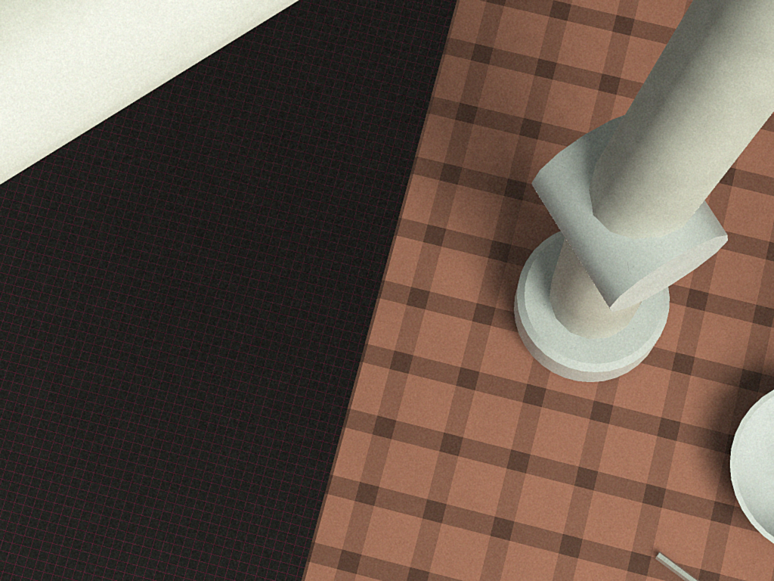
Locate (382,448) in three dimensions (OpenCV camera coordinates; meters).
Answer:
(-0.003, 0.092, 1.015)

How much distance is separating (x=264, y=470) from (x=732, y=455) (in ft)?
3.265

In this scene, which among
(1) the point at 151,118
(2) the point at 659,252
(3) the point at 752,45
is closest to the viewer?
(3) the point at 752,45

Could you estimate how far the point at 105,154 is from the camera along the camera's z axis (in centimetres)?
201.5

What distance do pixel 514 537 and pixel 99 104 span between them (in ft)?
2.247

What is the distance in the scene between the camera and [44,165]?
2.012m

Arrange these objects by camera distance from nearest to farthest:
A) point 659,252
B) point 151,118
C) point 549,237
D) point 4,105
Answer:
1. point 4,105
2. point 659,252
3. point 549,237
4. point 151,118

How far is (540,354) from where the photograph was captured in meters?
1.005

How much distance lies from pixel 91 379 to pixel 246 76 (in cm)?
39.4

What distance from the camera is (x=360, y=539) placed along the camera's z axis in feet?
3.286

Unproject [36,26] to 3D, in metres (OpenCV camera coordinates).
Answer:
(-0.067, -0.051, 0.337)

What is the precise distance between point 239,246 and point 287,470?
0.858ft

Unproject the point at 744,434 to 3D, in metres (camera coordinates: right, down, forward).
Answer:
(0.202, 0.081, 0.992)

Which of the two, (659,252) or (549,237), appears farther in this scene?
(549,237)

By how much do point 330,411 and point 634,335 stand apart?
968 mm

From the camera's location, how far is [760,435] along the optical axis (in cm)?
100.5

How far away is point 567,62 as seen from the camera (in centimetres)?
107.6

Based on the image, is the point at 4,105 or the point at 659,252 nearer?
the point at 4,105

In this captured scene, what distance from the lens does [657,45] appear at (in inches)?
42.45

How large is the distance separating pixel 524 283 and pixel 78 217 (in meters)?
1.083

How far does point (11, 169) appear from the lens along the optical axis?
1.178ft

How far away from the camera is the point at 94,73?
0.345 m

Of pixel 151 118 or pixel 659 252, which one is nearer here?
pixel 659 252
